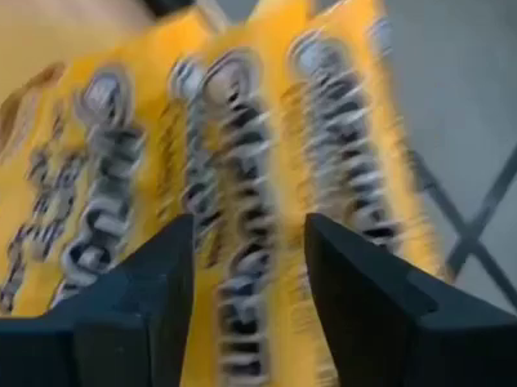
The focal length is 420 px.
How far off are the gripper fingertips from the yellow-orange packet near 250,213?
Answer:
Estimated at 0.6 centimetres.
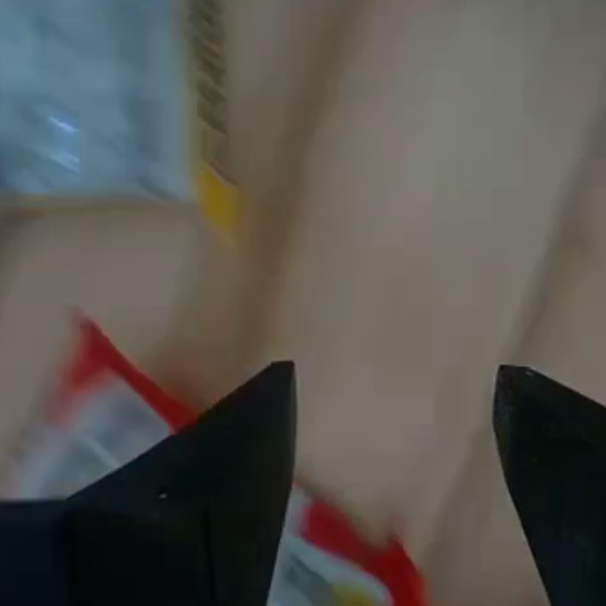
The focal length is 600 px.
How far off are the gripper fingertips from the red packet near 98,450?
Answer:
Estimated at 10.8 centimetres.
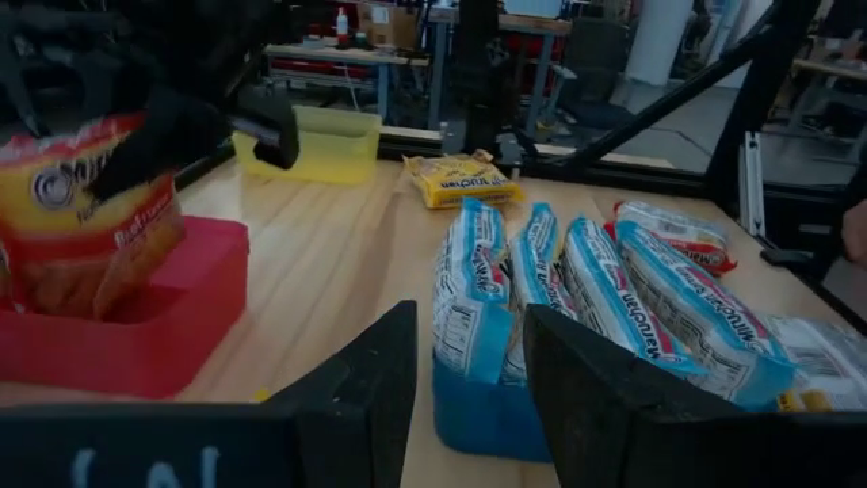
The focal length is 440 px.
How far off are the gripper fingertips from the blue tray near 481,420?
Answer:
Estimated at 14.4 centimetres.
